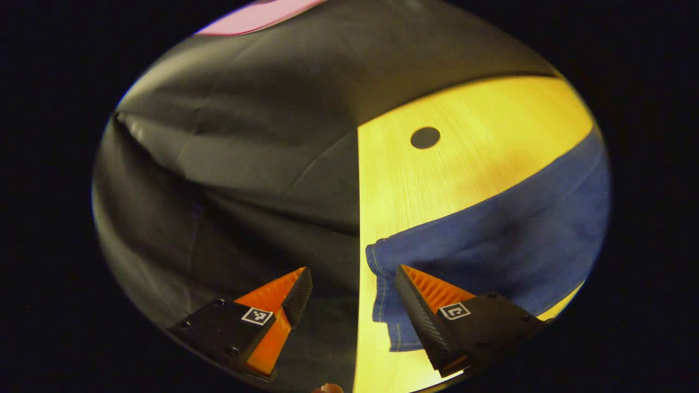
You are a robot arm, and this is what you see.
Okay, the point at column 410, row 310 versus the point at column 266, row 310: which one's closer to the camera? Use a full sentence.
From the camera's viewpoint, the closer of the point at column 410, row 310 and the point at column 266, row 310 is the point at column 266, row 310.

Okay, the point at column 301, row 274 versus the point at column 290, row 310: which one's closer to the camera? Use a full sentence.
From the camera's viewpoint, the closer of the point at column 301, row 274 and the point at column 290, row 310 is the point at column 290, row 310.

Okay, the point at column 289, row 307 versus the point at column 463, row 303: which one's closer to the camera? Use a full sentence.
From the camera's viewpoint, the closer of the point at column 289, row 307 and the point at column 463, row 303 is the point at column 463, row 303.

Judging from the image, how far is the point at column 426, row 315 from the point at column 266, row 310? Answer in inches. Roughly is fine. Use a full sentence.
The Euclidean distance from the point at column 426, row 315 to the point at column 266, row 310 measures 3 inches.

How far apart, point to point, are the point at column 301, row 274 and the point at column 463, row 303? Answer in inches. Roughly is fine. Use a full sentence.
Taking depth into account, the point at column 301, row 274 and the point at column 463, row 303 are 5 inches apart.

